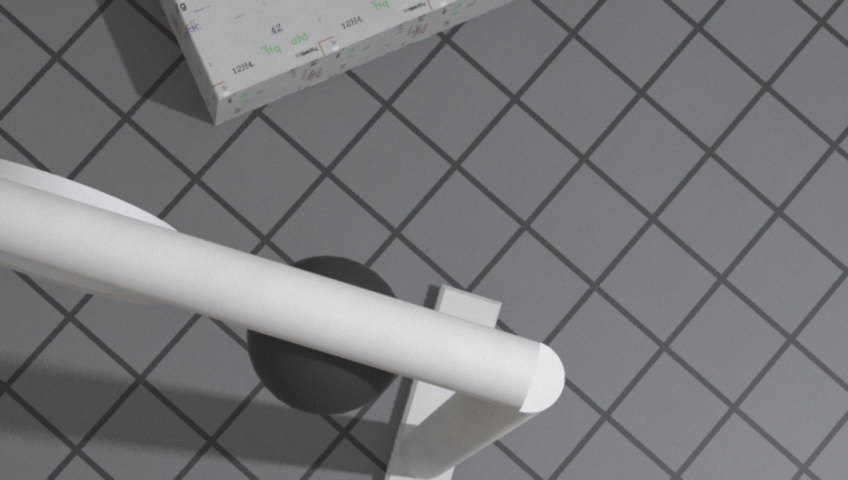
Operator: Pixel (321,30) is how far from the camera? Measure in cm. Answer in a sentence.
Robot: Its depth is about 114.1 centimetres.
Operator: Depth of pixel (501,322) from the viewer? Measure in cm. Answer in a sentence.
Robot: Its depth is about 118.6 centimetres.
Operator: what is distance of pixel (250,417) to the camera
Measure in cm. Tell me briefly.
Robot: Maybe 116.6 centimetres.
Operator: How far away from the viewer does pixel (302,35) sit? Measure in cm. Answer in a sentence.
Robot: It's about 113.9 centimetres away.
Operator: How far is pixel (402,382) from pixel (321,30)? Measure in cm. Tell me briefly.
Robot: 17.3 centimetres or so.
